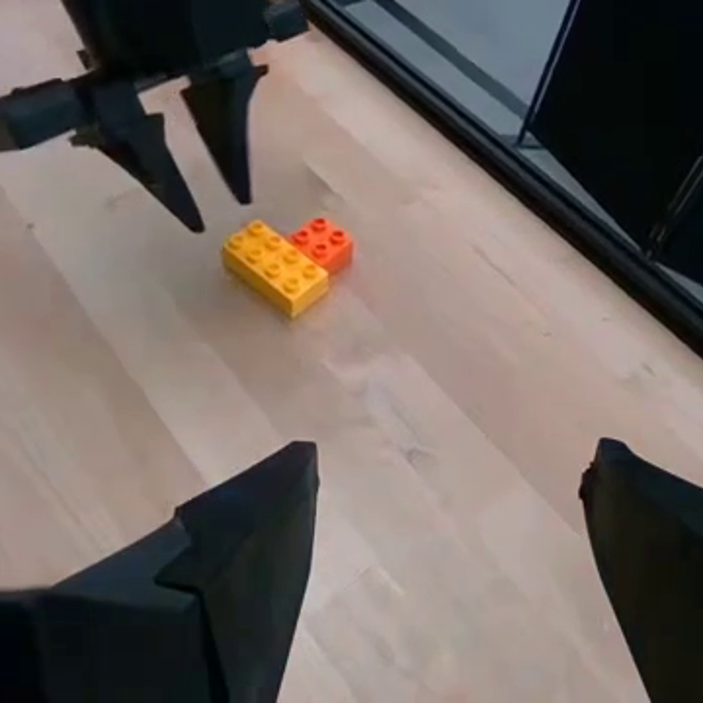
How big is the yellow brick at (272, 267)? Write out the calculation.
Real span ~ 6.7 cm
Edges: (232, 236), (316, 300)
Apparent span = sqrt((316 - 232)**2 + (300 - 236)**2) = 106 px
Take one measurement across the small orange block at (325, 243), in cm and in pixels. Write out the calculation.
Real span ~ 3.5 cm
Edges: (304, 227), (348, 260)
Apparent span = sqrt((348 - 304)**2 + (260 - 227)**2) = 55 px
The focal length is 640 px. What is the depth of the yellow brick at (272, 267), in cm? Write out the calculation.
Distance = focal length * real span / apparent span = 640 * 6.7 / 106 = 40.5 cm
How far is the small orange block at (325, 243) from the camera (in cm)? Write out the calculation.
Distance = focal length * real span / apparent span = 640 * 3.5 / 55 = 40.7 cm
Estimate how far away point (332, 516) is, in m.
0.33
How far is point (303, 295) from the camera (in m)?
0.38
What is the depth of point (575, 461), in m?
0.36
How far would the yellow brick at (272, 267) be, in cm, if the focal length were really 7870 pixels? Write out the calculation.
Distance = focal length * real span / apparent span = 7870 * 6.7 / 106 = 497.4 cm
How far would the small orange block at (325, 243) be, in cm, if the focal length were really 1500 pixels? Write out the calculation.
Distance = focal length * real span / apparent span = 1500 * 3.5 / 55 = 95.5 cm
